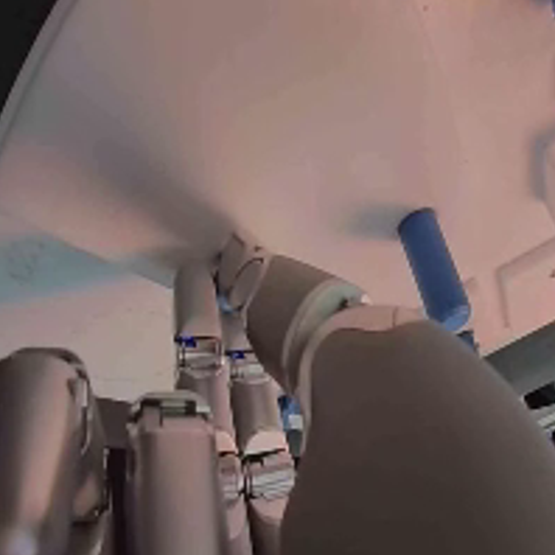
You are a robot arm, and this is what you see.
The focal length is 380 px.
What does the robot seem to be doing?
It seems to be pinching or reaching for something at the pale surface with its fingertips.
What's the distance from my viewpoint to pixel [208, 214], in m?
roughly 0.128 metres
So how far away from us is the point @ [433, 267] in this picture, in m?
roughly 0.131 metres
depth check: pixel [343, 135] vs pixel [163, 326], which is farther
pixel [163, 326]
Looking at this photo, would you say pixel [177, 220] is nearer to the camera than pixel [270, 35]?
no
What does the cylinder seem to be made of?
It seems to be made of blue plastic.
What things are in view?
Robot fingers, a blue cylinder, a pale surface
